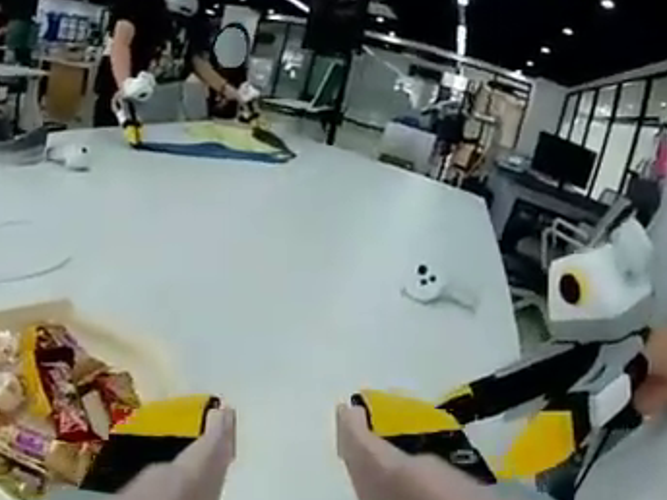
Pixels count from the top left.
Q: Of the point at (2, 125) and the point at (249, 481), which lies nearer to the camera?
A: The point at (249, 481)
Q: Measure the point at (346, 223) to the point at (169, 92), straight line. In cm, please.
A: 99.7 centimetres
Q: Work out which of the point at (167, 425) and the point at (169, 92) is closer to the camera.
A: The point at (167, 425)
Q: Which is nearer to us in this shot, the point at (346, 223) or the point at (189, 388)?
A: The point at (189, 388)
Q: The point at (444, 458) — depth in cm?
A: 7.3 centimetres
